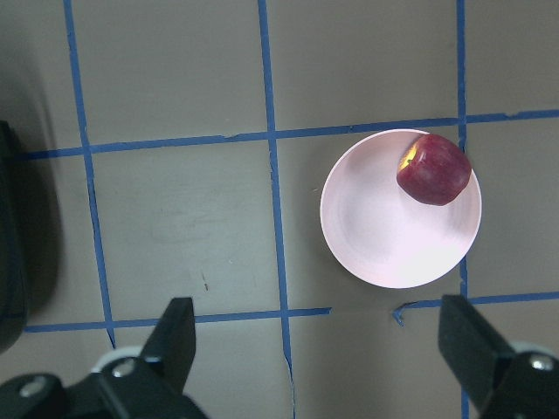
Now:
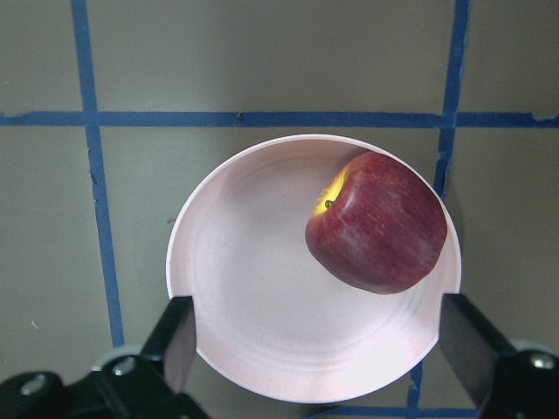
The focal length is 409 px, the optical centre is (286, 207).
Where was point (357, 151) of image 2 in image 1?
[419, 136]
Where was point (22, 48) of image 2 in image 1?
[237, 101]
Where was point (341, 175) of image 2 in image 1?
[413, 147]
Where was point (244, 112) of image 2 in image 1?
[354, 124]
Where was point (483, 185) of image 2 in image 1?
[485, 153]
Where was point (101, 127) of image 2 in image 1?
[277, 139]
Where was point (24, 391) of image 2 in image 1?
on the gripper
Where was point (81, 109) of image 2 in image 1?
[266, 130]
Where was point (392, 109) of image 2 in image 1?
[431, 116]
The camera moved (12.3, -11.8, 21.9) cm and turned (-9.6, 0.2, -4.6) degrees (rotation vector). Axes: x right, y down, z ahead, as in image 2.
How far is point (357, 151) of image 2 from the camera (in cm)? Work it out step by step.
Same point in image 1: (419, 136)
Lens distortion: small
Without the rotation = (419, 136) rotated by (9.6, -0.2, 4.6) degrees = (431, 74)
Parallax in y = 74 − 151 = -77 px
Pixels from centre = 74 − 207 = -133 px
Depth = (focal length × move down − pixels from centre × move ahead) ÷ parallax = (409 × (-11.8) − (-133) × 21.9) ÷ (-77) = (-4826.2 − (-2912.7)) ÷ (-77) = -1913.5 ÷ (-77) = 24.9 cm
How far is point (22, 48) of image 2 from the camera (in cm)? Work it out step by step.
Same point in image 1: (237, 101)
Lens distortion: small
Without the rotation = (237, 101) rotated by (9.6, -0.2, 4.6) degrees = (245, 20)
Parallax in x = 245 − 22 = 223 px
Pixels from centre = 245 − 286 = -41 px
Depth = (focal length × move right − pixels from centre × move ahead) ÷ parallax = (409 × 12.3 − (-41) × 21.9) ÷ 223 = (5030.7 − (-897.9)) ÷ 223 = 5928.6 ÷ 223 = 26.6 cm
